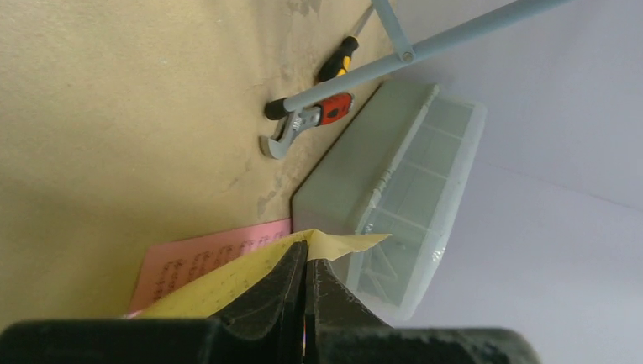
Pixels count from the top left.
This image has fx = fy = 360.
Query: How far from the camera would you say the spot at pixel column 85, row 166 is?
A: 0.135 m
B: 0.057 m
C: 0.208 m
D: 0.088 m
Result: C
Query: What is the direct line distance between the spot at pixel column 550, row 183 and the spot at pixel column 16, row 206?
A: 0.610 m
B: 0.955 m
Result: B
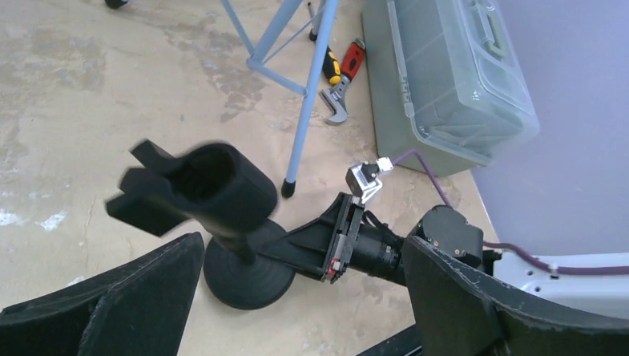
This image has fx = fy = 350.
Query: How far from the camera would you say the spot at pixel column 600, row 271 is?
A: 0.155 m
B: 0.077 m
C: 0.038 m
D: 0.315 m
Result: D
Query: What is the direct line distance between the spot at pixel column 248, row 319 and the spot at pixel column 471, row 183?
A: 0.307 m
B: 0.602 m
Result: B
